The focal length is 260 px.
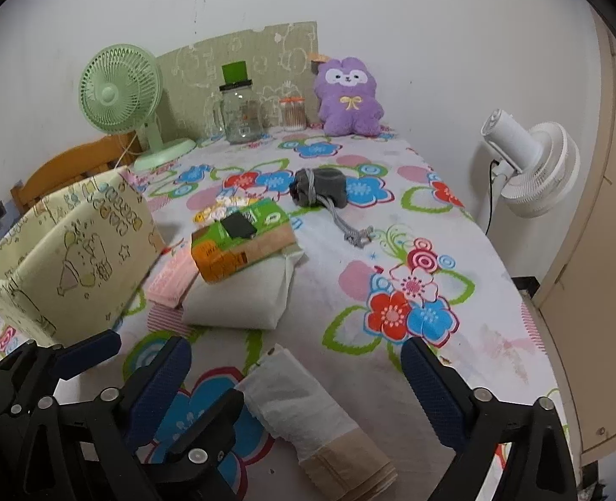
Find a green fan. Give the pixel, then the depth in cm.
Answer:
(122, 91), 35.3 cm

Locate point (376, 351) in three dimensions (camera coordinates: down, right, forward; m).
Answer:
(0.060, 0.042, 0.147)

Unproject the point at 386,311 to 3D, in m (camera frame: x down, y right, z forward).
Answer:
(0.041, 0.054, 0.169)

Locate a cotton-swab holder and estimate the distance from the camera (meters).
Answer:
(292, 112), 0.535 meters

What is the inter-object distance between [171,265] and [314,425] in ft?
0.593

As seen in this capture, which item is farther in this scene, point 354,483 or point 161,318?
point 161,318

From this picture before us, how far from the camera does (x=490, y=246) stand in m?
0.211

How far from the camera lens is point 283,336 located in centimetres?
16.0

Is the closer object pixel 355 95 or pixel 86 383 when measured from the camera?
pixel 86 383

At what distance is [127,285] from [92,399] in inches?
4.09

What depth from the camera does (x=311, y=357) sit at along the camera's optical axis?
148 mm

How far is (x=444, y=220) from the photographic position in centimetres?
24.7

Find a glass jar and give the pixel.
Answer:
[241, 112]

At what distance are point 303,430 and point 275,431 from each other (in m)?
0.015

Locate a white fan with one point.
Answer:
(532, 165)

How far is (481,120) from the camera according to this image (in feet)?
1.849

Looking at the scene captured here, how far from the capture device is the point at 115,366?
0.463ft

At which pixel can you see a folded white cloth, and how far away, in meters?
(238, 301), 0.162 meters

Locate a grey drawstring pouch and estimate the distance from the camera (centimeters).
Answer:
(319, 189), 25.9 centimeters

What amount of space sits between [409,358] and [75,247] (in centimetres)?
21.6

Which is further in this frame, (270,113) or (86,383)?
(270,113)

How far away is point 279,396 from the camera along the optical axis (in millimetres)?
115

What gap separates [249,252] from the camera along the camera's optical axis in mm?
172
